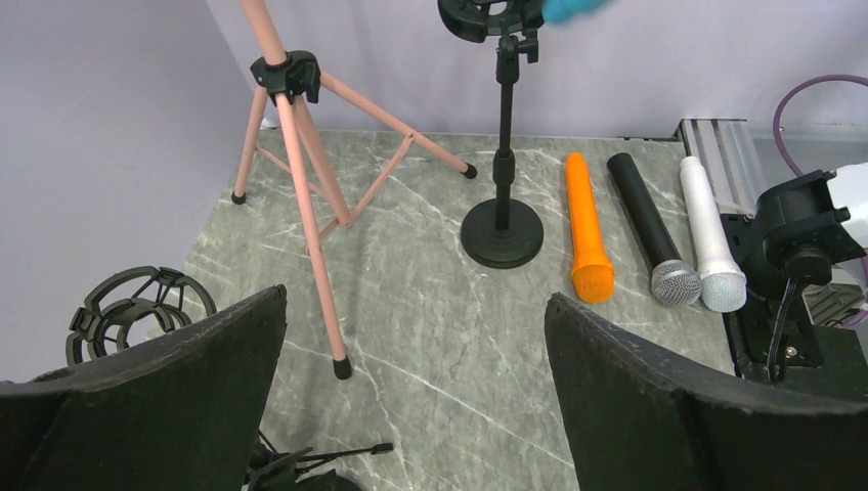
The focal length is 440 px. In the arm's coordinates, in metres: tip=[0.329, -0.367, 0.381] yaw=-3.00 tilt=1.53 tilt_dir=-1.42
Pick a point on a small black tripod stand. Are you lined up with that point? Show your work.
Small black tripod stand: at (502, 227)
Going straight down, the gripper lands at: (472, 481)
Gap right in the image: about 0.053 m
Gap up in the image: about 0.291 m
Image right, in the arm's axes = (cos(yaw), sin(yaw)) = (cos(-3.00), sin(-3.00)) = (-0.990, -0.141)
Image up, in the arm's axes = (-sin(yaw), cos(yaw)) = (0.141, -0.990)
Move = gap right * image right + gap up * image up = 0.053 * (-0.990, -0.141) + 0.291 * (0.141, -0.990) = (-0.011, -0.296) m
New position = tip + move = (0.329, -0.367) + (-0.011, -0.296) = (0.318, -0.663) m
Length of the move = sqrt((-0.011)^2 + (-0.296)^2) = 0.296 m
Lined up (within 0.02 m)? 0.296 >= 0.02, so no
